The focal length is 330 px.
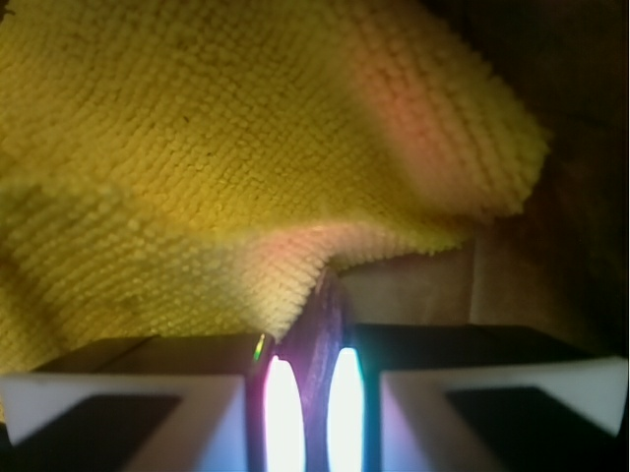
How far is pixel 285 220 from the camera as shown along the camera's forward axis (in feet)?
0.219

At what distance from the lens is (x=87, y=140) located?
57 mm

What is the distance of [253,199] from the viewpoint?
0.065m
